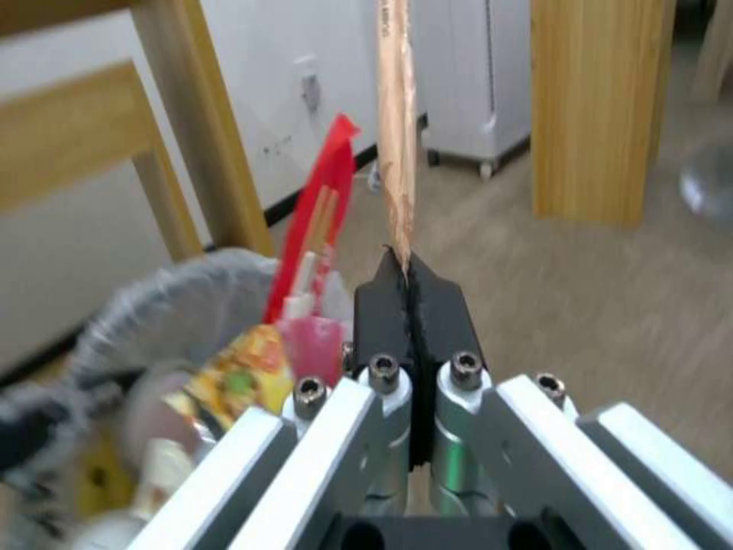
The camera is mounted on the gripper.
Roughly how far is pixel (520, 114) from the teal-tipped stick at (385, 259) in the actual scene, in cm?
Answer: No teal-tipped stick in this image
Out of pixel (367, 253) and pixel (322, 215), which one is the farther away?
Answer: Pixel (367, 253)
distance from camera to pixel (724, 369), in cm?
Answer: ~54.4 centimetres
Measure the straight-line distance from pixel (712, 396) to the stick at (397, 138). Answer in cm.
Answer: ~64.3 centimetres
